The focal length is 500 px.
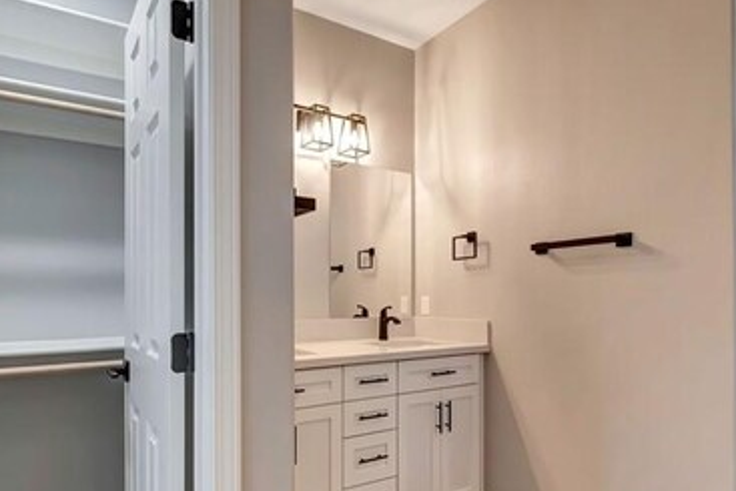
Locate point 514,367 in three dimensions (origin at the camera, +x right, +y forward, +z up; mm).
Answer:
(718, 2597, -632)

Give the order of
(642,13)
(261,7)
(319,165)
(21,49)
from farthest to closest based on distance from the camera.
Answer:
(319,165), (642,13), (21,49), (261,7)

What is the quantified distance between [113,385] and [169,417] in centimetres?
123

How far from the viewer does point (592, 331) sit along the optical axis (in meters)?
2.28

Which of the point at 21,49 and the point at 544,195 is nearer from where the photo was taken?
the point at 21,49

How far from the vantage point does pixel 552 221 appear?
2.48 meters

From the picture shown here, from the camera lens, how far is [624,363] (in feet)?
7.08

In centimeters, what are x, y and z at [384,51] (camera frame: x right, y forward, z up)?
(6, 316, 113)

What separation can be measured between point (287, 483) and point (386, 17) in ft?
8.56

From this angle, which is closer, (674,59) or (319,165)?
(674,59)

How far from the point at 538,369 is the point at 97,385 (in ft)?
6.69

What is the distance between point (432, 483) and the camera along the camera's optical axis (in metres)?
2.42

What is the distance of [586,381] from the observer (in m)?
2.29

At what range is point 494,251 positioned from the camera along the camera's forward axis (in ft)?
9.00

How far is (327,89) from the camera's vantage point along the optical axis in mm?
2874

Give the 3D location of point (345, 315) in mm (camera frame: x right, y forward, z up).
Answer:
(-144, 2861, -414)

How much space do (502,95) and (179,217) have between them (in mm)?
2110

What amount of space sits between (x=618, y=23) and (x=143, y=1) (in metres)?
1.88

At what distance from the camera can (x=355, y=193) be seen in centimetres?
298

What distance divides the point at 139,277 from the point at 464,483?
6.59ft

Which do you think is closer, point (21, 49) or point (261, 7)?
point (261, 7)

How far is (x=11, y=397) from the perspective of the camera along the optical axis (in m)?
1.80

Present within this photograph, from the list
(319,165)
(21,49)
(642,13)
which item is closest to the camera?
(21,49)
